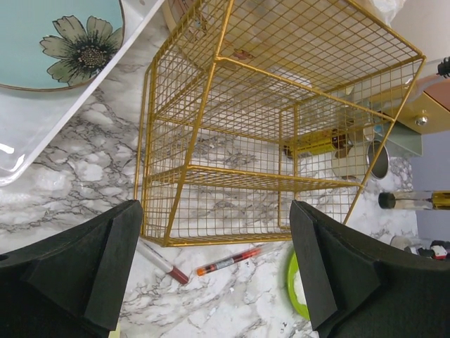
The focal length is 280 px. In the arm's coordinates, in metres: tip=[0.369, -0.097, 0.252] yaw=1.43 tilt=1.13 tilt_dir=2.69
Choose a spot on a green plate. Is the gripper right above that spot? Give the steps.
Green plate: at (297, 305)
Spot straight below the gripper: (118, 212)
Gap right in the image ≈ 0.307 m
Gap up in the image ≈ -0.159 m
Image right, in the arm's axes = (cos(yaw), sin(yaw)) = (cos(1.43), sin(1.43)) = (0.140, 0.990)
Image up, in the arm's axes = (-sin(yaw), cos(yaw)) = (-0.990, 0.140)
Move = gap right × image right + gap up × image up = 0.307 × (0.140, 0.990) + (-0.159) × (-0.990, 0.140) = (0.200, 0.282) m
Goal = tip + move = (0.369, -0.097) + (0.200, 0.282) = (0.569, 0.185) m
Length of the move = √(0.200² + 0.282²) = 0.346 m
Lined up (within 0.02 m)? 0.346 ≥ 0.02, so no
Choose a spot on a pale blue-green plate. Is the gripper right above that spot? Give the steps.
Pale blue-green plate: at (58, 42)
Spot straight below the gripper: (118, 212)
Gap right in the image ≈ -0.083 m
Gap up in the image ≈ 0.190 m
Image right, in the arm's axes = (cos(yaw), sin(yaw)) = (cos(1.43), sin(1.43)) = (0.140, 0.990)
Image up, in the arm's axes = (-sin(yaw), cos(yaw)) = (-0.990, 0.140)
Move = gap right × image right + gap up × image up = -0.083 × (0.140, 0.990) + 0.190 × (-0.990, 0.140) = (-0.200, -0.056) m
Goal = tip + move = (0.369, -0.097) + (-0.200, -0.056) = (0.169, -0.153) m
Length of the move = √((-0.200)² + (-0.056)²) = 0.208 m
Lined up (within 0.02 m)? 0.208 ≥ 0.02, so no
